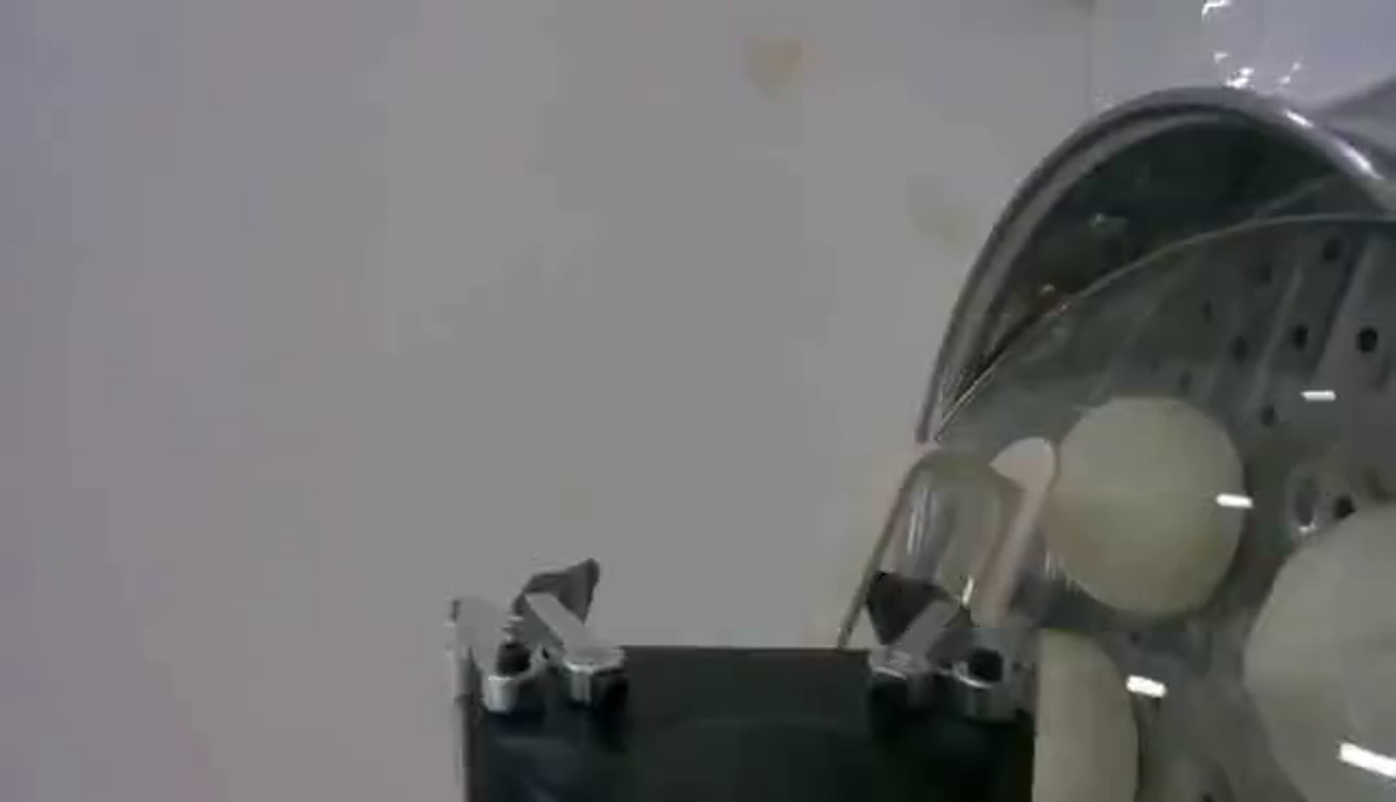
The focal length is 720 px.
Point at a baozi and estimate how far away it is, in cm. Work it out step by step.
Position in the image: (1146, 502)
Edge pixels: (1121, 611), (1169, 399)
Size in the image = sqrt((1169 - 1121)**2 + (611 - 399)**2) = 217 px
Real size ~ 7.6 cm
Distance = focal length * real size / size in the image = 720 * 7.6 / 217 = 25.2 cm
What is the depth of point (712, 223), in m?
0.662
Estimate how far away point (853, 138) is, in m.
0.689
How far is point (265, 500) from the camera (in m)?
0.586
